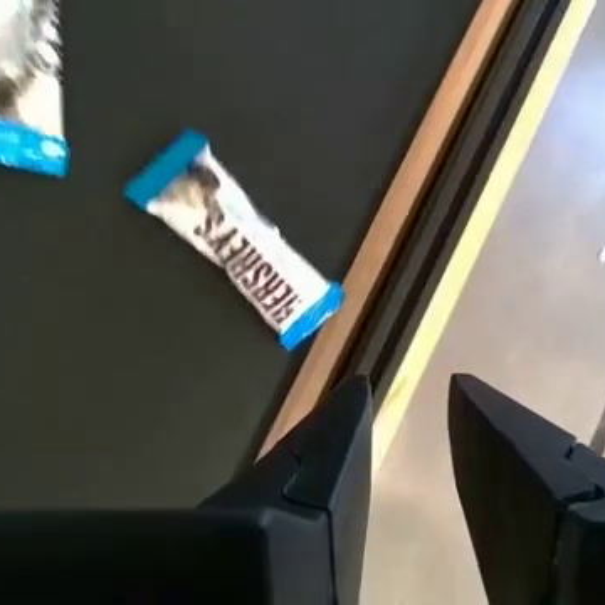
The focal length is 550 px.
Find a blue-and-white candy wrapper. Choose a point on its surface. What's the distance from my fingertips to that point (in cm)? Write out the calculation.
Where the fingertips would meet: at (418, 395), depth ~ 10.9 cm
Blue-and-white candy wrapper: at (184, 190), depth ~ 19.4 cm
Ahead = object depth - fingertip depth = 19.4 - 10.9 = 8.5 cm
Right of the fingertips ~ -7.6 cm
Down from the fingertips ~ -5.9 cm
Total distance = sqrt(ahead**2 + right**2 + down**2) = sqrt(8.5**2 + (-7.6)**2 + (-5.9)**2) = 12.8 cm
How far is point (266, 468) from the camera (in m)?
0.066
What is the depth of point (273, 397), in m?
0.233
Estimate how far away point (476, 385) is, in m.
0.097
